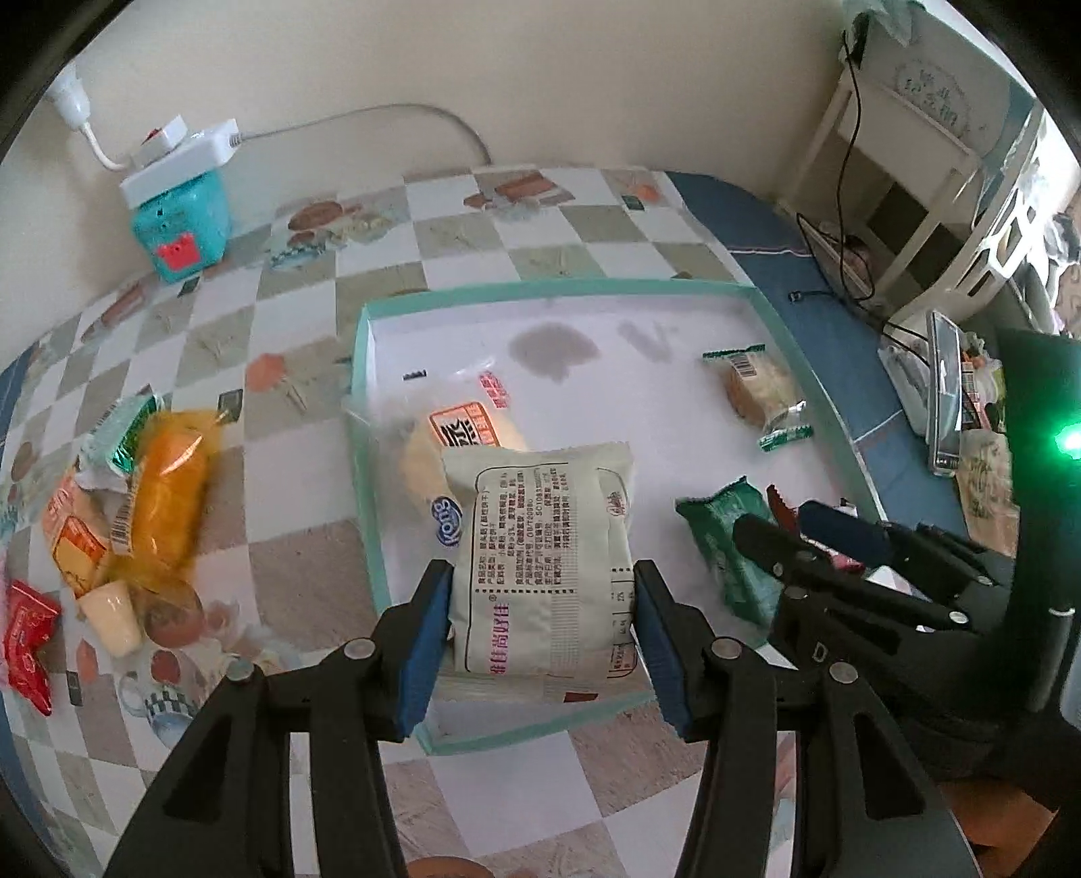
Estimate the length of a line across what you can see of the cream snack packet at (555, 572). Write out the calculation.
Physical span ≈ 4.8 cm
Edges: (455, 575), (631, 570)
Apparent span = √((631 - 455)² + (575 - 570)²) = 176 px
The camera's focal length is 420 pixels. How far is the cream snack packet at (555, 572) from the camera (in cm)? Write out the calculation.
Distance from the camera = focal length × physical span / apparent span = 420 × 4.8 / 176 = 11.5 cm
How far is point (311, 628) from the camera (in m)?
0.167
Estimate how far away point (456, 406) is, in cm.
17.5
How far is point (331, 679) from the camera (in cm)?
6.3
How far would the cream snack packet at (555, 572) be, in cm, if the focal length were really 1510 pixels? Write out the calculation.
Distance from the camera = focal length × physical span / apparent span = 1510 × 4.8 / 176 = 41.2 cm
